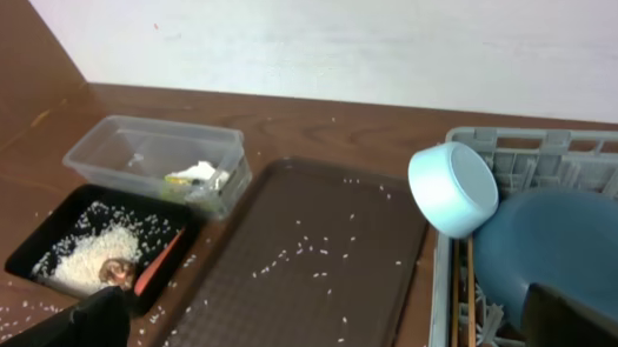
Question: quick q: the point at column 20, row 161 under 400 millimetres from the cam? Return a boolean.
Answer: false

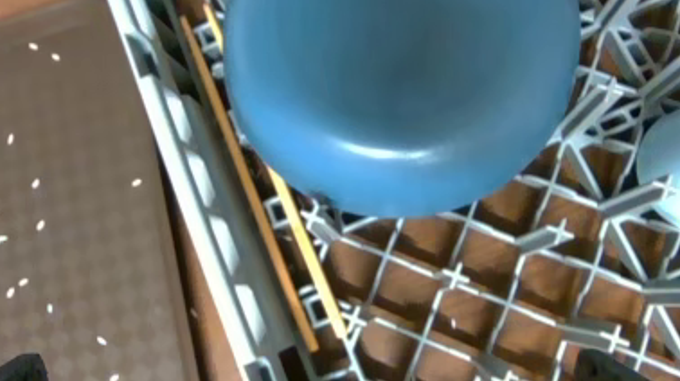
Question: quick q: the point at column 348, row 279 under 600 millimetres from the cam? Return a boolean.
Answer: true

